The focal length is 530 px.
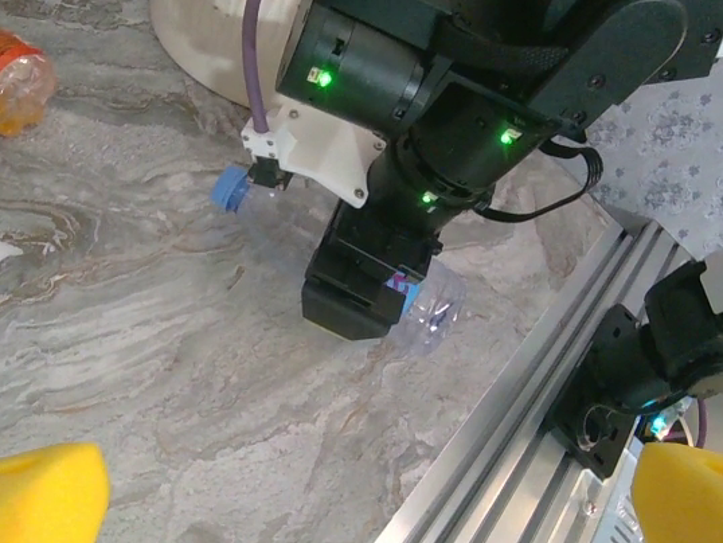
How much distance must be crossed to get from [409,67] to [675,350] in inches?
12.54

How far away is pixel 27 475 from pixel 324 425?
29.1 centimetres

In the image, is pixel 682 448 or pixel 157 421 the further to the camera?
pixel 157 421

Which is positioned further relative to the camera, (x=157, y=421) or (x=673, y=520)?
(x=157, y=421)

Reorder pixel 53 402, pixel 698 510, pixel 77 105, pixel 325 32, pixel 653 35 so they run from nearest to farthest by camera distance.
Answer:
pixel 698 510 < pixel 653 35 < pixel 325 32 < pixel 53 402 < pixel 77 105

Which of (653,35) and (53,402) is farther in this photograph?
(53,402)

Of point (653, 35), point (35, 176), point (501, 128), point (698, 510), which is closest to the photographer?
point (698, 510)

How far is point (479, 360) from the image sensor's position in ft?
1.464

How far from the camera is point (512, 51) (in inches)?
7.63

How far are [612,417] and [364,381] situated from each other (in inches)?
9.19

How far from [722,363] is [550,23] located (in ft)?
1.030

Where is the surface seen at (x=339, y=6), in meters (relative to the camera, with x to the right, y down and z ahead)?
(-0.008, -0.100, 0.198)

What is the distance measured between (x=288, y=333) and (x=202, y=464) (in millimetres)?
107

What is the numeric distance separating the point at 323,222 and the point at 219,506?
23.7 centimetres

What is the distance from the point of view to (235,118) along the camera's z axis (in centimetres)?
47.3

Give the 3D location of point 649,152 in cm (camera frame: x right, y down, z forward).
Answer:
(37.4, -15.4, 68.0)

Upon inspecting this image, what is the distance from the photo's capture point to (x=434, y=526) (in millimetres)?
353

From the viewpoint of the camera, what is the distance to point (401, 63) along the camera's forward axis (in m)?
0.212

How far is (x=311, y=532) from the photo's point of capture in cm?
31.6

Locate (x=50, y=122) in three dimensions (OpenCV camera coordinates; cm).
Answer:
(-23.0, -11.0, 38.7)

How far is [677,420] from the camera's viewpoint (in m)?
0.516

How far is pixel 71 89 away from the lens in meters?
0.412

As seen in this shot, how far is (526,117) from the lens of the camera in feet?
0.732
